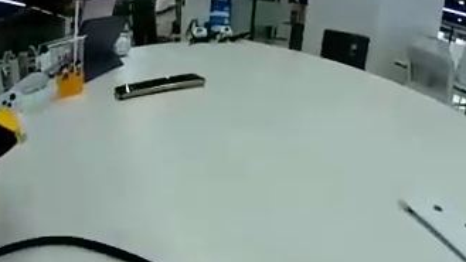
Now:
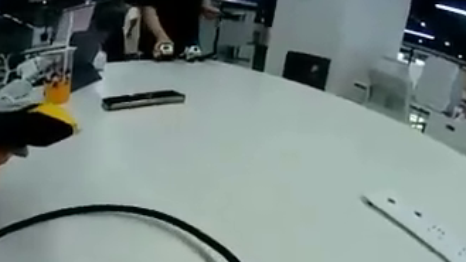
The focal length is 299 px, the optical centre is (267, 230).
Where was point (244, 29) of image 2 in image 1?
[280, 8]
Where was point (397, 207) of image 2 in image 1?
[444, 217]
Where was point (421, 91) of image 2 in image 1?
[463, 71]
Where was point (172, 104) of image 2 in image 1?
[190, 88]
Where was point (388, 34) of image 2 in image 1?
[427, 13]
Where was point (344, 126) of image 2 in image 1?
[384, 110]
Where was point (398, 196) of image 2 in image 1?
[445, 202]
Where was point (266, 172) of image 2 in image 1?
[286, 170]
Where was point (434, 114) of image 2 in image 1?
out of view
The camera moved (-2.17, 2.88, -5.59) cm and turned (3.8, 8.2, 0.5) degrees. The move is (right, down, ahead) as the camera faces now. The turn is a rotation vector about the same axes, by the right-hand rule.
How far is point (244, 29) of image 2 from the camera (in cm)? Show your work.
In image 1: (280, 8)
Lens distortion: too large to triangulate
Depth by eye ≈ 461.4 cm
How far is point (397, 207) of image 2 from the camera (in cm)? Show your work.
In image 1: (444, 217)
Lens distortion: too large to triangulate
Depth by eye ≈ 30.6 cm
